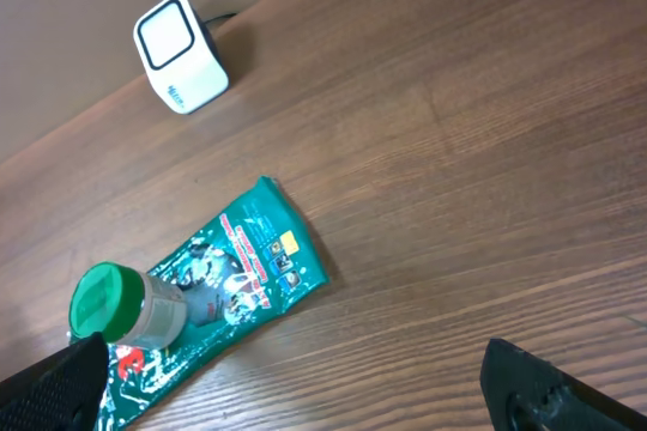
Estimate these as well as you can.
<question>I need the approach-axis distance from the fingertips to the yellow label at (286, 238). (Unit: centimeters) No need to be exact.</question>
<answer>24 centimeters</answer>
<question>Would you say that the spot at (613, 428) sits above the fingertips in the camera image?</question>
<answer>No</answer>
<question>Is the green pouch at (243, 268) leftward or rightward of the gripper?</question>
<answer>Left</answer>
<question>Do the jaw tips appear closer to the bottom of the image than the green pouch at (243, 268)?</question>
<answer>Yes</answer>
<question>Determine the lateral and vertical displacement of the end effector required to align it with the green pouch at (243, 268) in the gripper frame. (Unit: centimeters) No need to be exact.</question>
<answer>Left by 5 centimeters, then down by 13 centimeters</answer>
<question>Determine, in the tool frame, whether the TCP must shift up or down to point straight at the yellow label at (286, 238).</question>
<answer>Down</answer>
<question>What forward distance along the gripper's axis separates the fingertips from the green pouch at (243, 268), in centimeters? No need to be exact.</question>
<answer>24 centimeters</answer>
